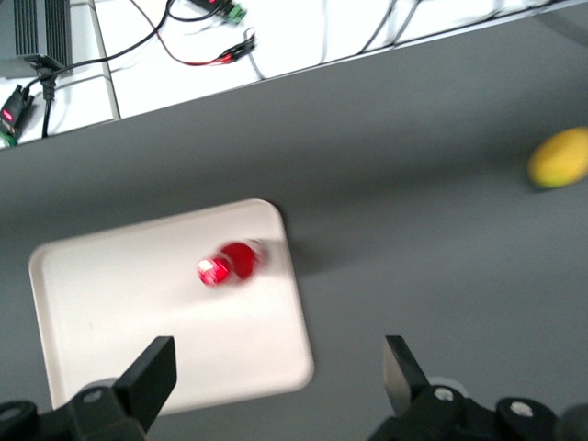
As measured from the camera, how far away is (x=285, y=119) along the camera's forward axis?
1.666 ft

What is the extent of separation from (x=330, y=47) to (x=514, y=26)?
263 mm

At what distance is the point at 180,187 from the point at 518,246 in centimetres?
48.1

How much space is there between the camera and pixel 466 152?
19.41 inches

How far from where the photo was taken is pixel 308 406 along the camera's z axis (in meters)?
0.488

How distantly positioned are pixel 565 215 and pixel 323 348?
38.1 centimetres

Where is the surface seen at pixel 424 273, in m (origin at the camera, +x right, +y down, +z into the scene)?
(0.175, 0.072, 0.489)

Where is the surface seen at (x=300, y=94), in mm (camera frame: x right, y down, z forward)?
(4, -183, 509)

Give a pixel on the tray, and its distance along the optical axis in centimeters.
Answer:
(119, 312), 50.5 centimeters

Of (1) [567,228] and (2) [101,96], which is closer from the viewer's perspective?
(1) [567,228]

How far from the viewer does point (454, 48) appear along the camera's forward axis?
1.647 feet

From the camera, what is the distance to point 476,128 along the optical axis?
1.620 ft

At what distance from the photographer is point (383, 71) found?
50.5 centimetres

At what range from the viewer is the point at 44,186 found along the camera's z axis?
52.0cm

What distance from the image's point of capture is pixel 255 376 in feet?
1.611

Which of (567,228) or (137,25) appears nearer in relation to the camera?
(567,228)

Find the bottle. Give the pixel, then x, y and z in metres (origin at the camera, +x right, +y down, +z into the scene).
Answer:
(230,264), at (-0.079, 0.050, 0.410)

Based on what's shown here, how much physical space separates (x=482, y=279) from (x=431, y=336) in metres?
0.106
